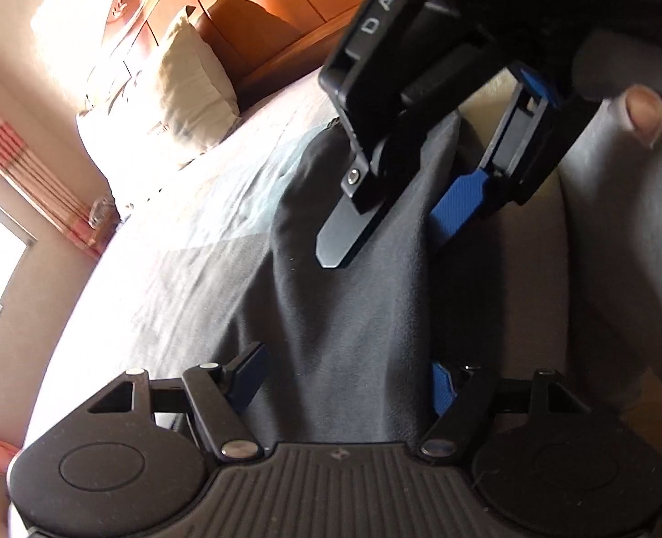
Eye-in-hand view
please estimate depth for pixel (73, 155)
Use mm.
About 1859 mm from the camera.
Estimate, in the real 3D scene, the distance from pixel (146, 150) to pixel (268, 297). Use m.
About 0.840 m, straight-line.
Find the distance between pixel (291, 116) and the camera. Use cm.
52.5 cm from the camera.
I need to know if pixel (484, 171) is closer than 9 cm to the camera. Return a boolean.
False
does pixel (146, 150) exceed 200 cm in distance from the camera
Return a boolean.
False
